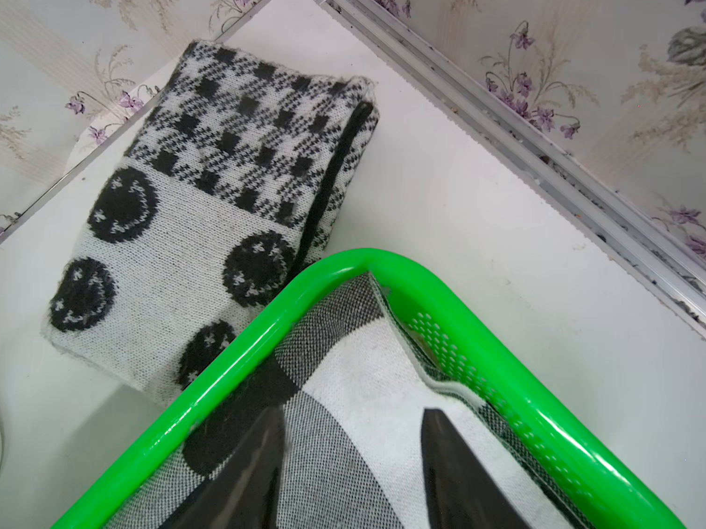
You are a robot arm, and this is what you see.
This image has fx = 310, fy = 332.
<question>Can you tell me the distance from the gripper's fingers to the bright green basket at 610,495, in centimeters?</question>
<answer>Approximately 15.5 centimeters.</answer>
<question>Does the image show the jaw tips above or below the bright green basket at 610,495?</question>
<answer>Above.</answer>
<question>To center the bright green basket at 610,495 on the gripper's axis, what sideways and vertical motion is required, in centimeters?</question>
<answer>Right 12.9 centimeters and down 8.3 centimeters.</answer>
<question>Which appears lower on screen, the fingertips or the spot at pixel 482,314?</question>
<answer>The fingertips.</answer>
